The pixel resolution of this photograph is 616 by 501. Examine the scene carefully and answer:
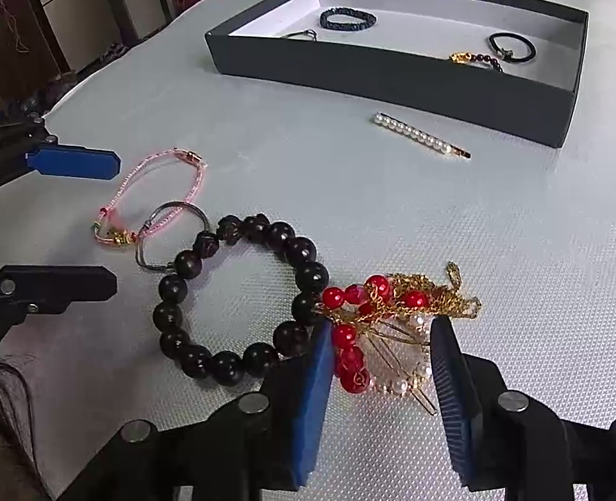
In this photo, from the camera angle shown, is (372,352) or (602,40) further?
(602,40)

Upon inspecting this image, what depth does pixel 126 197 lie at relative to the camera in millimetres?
248

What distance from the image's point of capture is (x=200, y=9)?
49.4 cm

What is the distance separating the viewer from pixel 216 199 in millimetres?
225

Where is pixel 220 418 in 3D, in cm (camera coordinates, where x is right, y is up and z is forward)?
(-1.9, -3.5, 7.6)

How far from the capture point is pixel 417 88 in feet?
0.73

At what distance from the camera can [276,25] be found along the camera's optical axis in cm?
35.7

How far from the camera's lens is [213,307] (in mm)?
181

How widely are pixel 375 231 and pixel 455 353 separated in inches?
3.94

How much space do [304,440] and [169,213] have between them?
18.3cm

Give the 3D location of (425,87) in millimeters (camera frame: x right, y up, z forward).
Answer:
(70, 100, 219)

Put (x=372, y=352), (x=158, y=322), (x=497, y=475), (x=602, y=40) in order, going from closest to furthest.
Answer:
1. (x=497, y=475)
2. (x=372, y=352)
3. (x=158, y=322)
4. (x=602, y=40)

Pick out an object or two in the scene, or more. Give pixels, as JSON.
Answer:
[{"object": "black bead bracelet", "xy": [237, 294]}]

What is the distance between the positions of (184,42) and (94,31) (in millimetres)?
3201

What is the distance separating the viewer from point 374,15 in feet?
1.14

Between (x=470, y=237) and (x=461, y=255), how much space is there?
0.01m

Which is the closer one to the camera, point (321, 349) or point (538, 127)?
point (321, 349)

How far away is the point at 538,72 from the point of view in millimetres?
240
